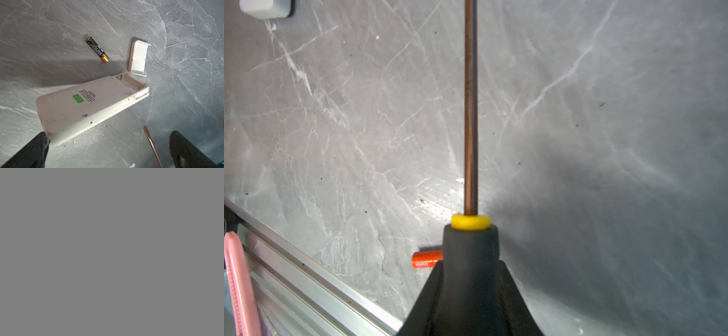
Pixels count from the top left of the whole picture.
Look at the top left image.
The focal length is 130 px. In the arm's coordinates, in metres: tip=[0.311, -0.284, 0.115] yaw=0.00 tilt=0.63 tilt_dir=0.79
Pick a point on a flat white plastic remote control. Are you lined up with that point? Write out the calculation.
Flat white plastic remote control: at (85, 104)
Going straight down, the gripper lands at: (94, 124)
Offset right in the image ≈ -0.003 m
Offset up in the image ≈ 0.013 m
Image right, in the arm's axes = (cos(yaw), sin(yaw)) = (cos(0.00), sin(0.00)) = (1.000, 0.000)
Image up, in the arm's axes = (-sin(yaw), cos(yaw)) = (0.000, 1.000)
Move = offset right × image right + offset up × image up = -0.003 × (1.000, 0.000) + 0.013 × (0.000, 1.000) = (-0.003, 0.013) m
Target = tip + move = (0.311, -0.284) + (-0.003, 0.013) = (0.308, -0.271) m
Distance to move = √((-0.003)² + 0.013²) = 0.013 m
Lined up (within 0.02 m)? 0.013 < 0.02, so yes
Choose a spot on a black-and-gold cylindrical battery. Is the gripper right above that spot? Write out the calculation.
Black-and-gold cylindrical battery: at (97, 49)
Going straight down, the gripper lands at: (94, 124)
Offset right in the image ≈ 0.032 m
Offset up in the image ≈ 0.073 m
Image right, in the arm's axes = (cos(yaw), sin(yaw)) = (cos(0.00), sin(0.00)) = (1.000, 0.000)
Image up, in the arm's axes = (-sin(yaw), cos(yaw)) = (0.000, 1.000)
Move = offset right × image right + offset up × image up = 0.032 × (1.000, 0.000) + 0.073 × (0.000, 1.000) = (0.032, 0.073) m
Target = tip + move = (0.311, -0.284) + (0.032, 0.073) = (0.343, -0.211) m
Distance to move = √(0.032² + 0.073²) = 0.080 m
Lined up (within 0.02 m)? 0.080 ≥ 0.02, so no
